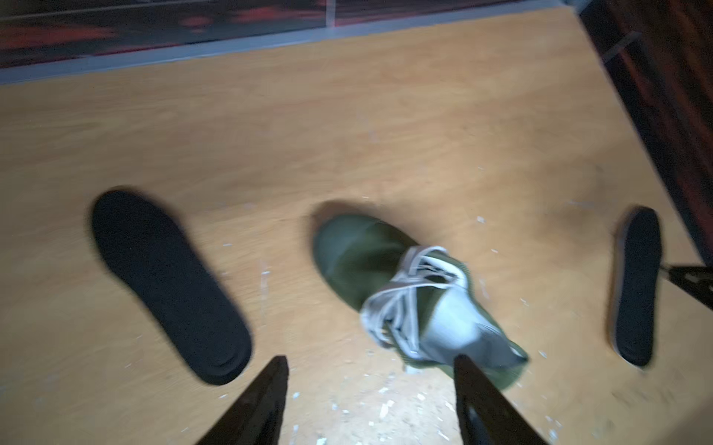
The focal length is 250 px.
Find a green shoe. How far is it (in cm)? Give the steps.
Location: (407, 286)
Endpoints: (374, 339), (465, 265)
Size in the image = sqrt((465 - 374)^2 + (339 - 265)^2) = 117 px
Actual size: about 10.5 cm
Distance from the camera = focal length * actual size / size in the image = 250 * 10.5 / 117 = 22.4 cm
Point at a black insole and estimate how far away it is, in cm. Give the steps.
Location: (147, 252)
Endpoints: (101, 195), (243, 368)
Size in the image = sqrt((243 - 101)^2 + (368 - 195)^2) = 224 px
Actual size: about 23.5 cm
Distance from the camera = focal length * actual size / size in the image = 250 * 23.5 / 224 = 26.2 cm
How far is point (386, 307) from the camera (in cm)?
22.1
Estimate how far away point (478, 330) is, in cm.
24.7
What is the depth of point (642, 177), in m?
0.43
